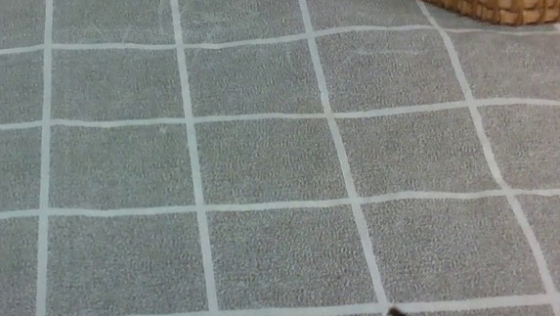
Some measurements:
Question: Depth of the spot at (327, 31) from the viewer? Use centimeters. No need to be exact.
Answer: 33 centimeters.

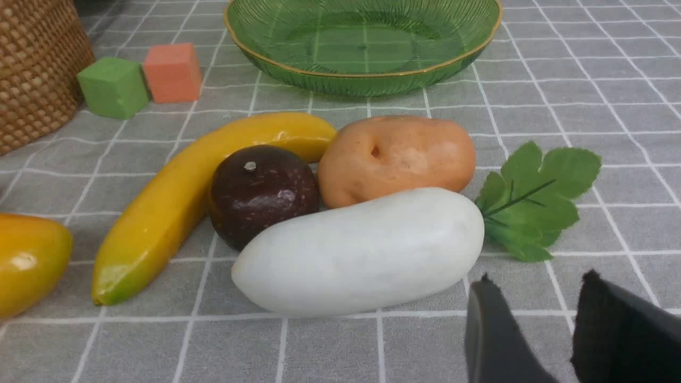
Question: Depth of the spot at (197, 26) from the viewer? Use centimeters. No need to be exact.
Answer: 53 centimeters.

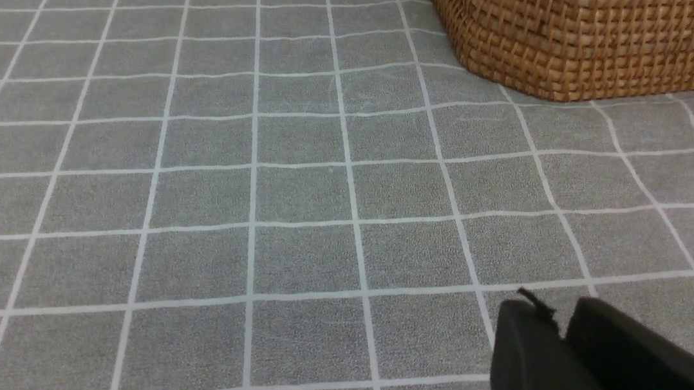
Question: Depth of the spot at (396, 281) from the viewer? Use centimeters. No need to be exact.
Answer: 24 centimeters.

